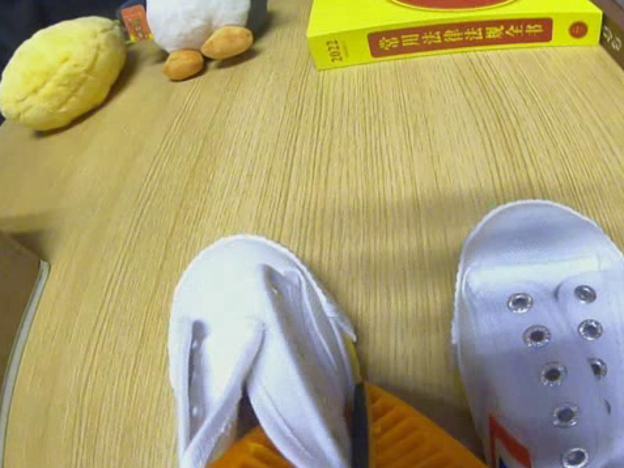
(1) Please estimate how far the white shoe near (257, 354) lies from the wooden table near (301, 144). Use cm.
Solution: The distance is about 21.1 centimeters.
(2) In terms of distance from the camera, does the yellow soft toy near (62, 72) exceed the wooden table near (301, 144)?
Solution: yep
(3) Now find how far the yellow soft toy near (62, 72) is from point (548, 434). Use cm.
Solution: Estimated: 52.1 centimeters.
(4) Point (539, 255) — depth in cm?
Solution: It's roughly 15.7 centimeters from the lens.
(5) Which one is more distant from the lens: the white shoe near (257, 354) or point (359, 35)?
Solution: Point (359, 35) is more distant.
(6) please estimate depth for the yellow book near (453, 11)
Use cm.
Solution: That's 30.4 centimeters.
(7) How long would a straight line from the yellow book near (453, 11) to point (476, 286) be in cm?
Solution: About 28.7 centimeters.
